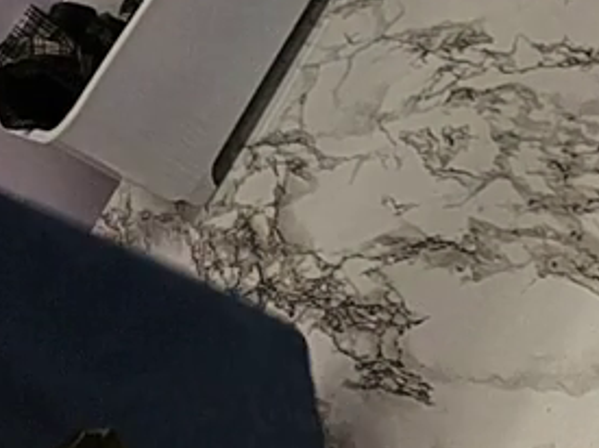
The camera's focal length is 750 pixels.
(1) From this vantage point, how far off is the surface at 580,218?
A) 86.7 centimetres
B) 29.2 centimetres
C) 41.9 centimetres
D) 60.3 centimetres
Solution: C
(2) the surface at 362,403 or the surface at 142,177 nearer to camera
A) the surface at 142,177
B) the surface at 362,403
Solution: B
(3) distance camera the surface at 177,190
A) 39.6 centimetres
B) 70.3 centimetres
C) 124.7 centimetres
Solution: B
